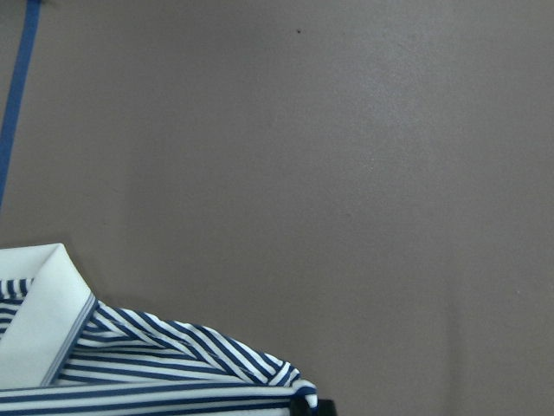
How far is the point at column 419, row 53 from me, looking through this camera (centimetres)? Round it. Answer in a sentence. The range from the camera to the point at column 419, row 53 is 26 centimetres.
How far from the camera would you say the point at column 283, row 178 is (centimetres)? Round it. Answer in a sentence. The distance between the camera and the point at column 283, row 178 comes out to 25 centimetres.
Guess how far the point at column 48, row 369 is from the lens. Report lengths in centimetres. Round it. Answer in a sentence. From where the picture was taken, the point at column 48, row 369 is about 23 centimetres away.
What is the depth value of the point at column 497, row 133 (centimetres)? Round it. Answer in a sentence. The depth of the point at column 497, row 133 is 25 centimetres.
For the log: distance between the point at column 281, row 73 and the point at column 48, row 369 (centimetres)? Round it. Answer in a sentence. The real-world distance between the point at column 281, row 73 and the point at column 48, row 369 is approximately 23 centimetres.
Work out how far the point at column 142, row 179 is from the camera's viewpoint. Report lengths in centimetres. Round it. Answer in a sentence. Along the camera's viewing axis, the point at column 142, row 179 is 25 centimetres out.
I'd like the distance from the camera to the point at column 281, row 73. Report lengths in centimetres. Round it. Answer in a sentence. The camera sees the point at column 281, row 73 at a depth of 26 centimetres.
